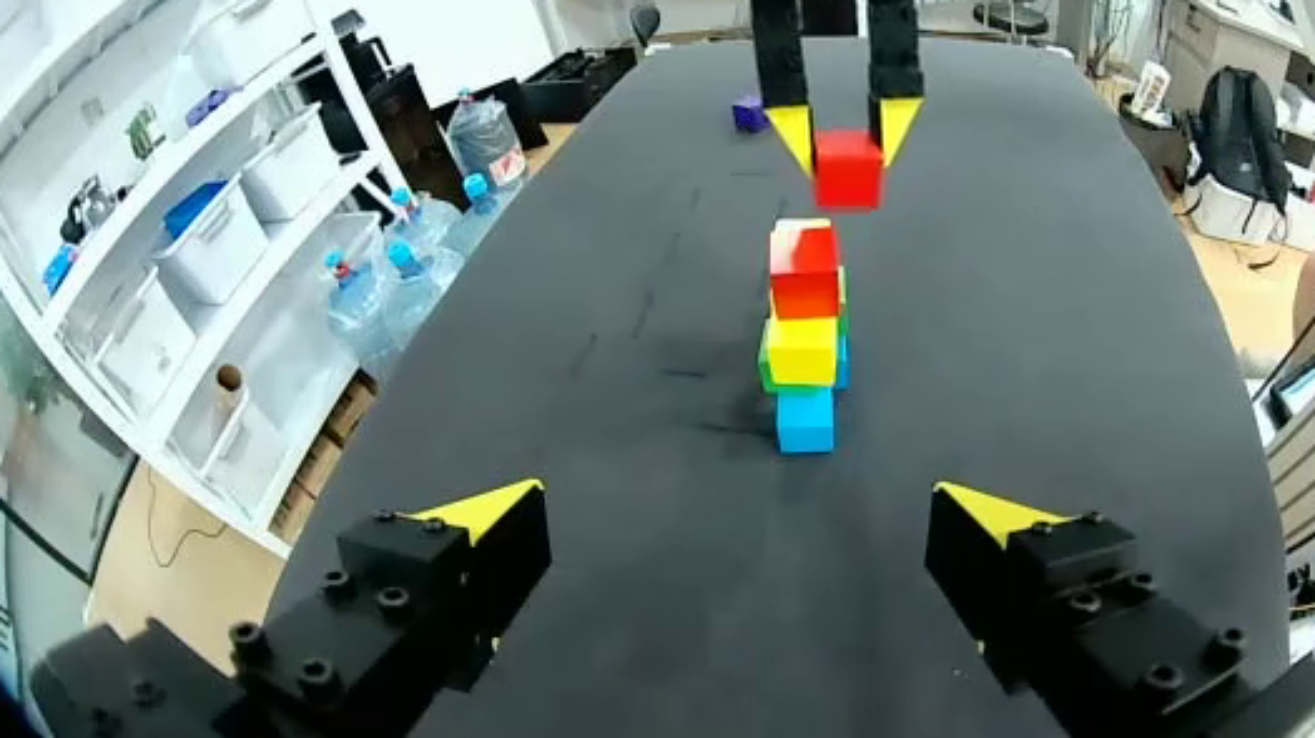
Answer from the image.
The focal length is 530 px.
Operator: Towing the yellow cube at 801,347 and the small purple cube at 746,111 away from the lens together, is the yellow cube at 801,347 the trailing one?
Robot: yes
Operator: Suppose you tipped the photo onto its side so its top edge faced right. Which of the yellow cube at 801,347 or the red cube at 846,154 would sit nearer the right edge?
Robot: the red cube
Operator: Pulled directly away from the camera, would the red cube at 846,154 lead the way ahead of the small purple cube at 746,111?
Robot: no
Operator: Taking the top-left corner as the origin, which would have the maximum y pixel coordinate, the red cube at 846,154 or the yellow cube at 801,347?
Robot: the yellow cube
